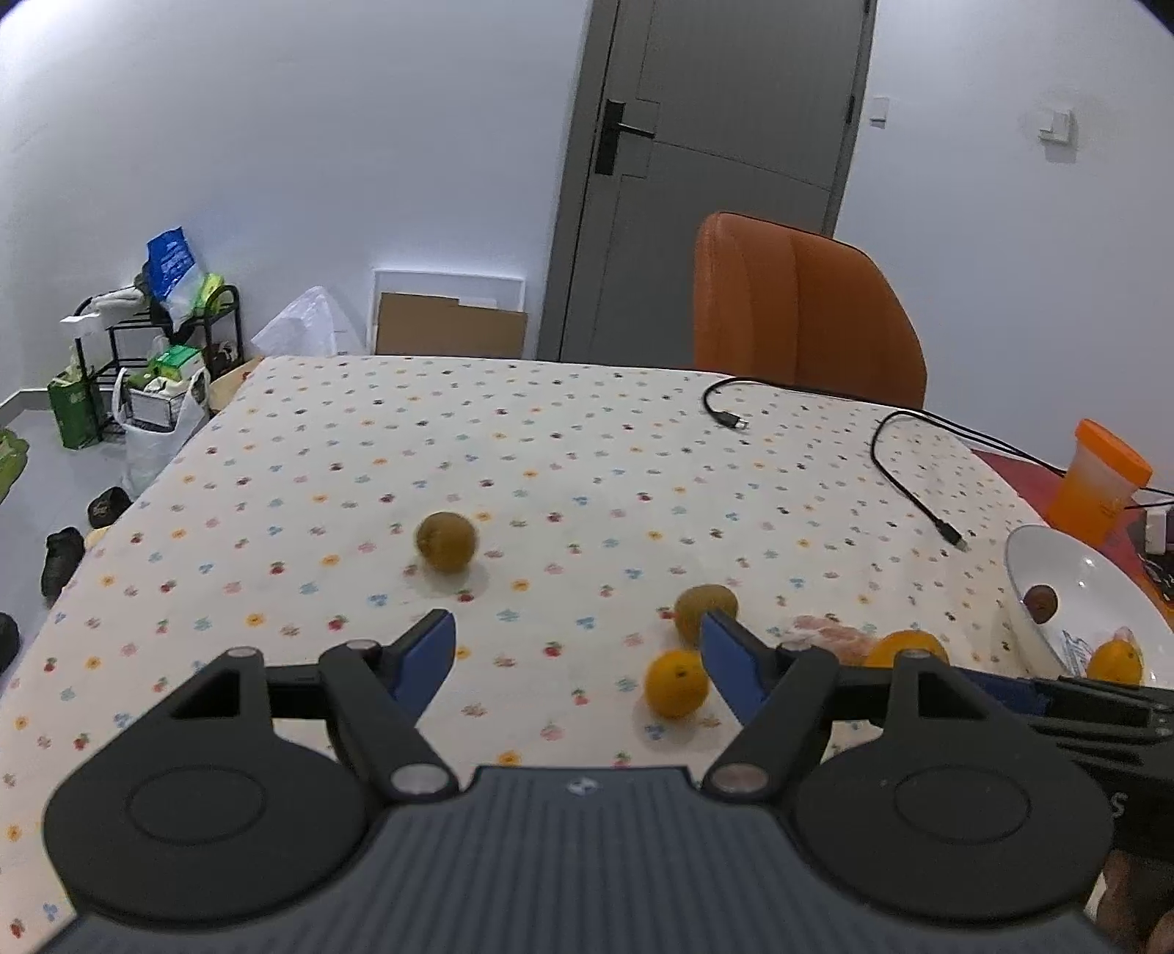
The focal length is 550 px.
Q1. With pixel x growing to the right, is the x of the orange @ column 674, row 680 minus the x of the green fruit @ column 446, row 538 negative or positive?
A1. Positive

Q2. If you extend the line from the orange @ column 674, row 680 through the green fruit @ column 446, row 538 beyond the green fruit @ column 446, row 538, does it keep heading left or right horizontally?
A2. Left

